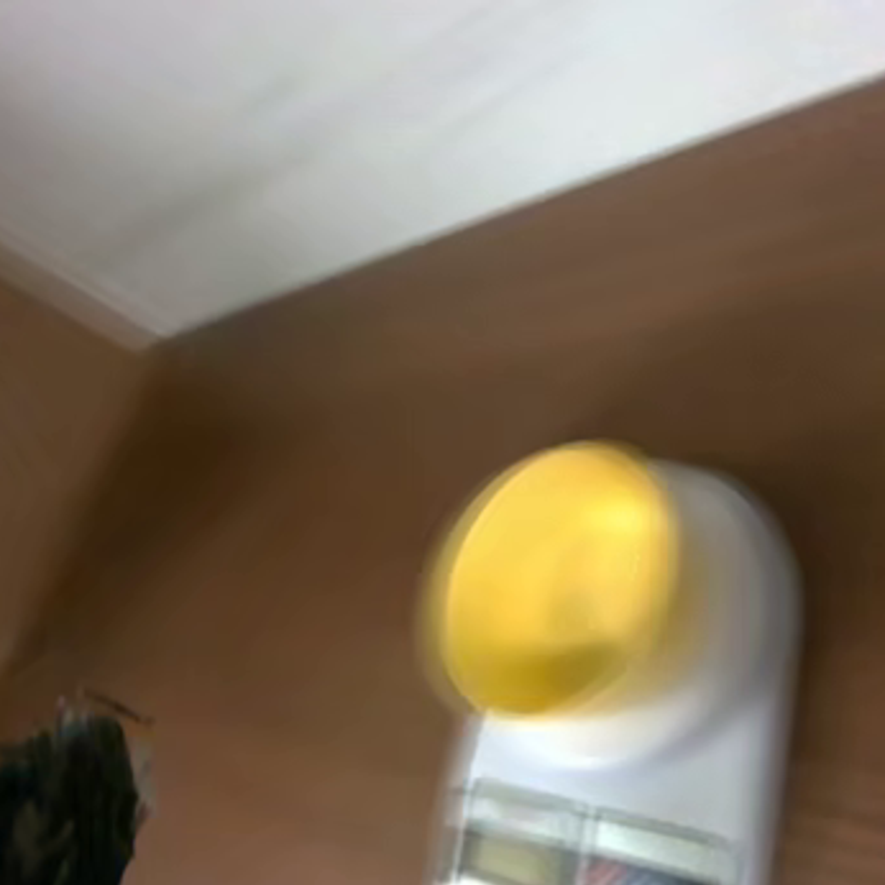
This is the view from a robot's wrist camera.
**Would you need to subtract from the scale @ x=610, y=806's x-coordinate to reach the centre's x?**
yes

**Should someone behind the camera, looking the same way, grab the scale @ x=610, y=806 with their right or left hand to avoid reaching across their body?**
right

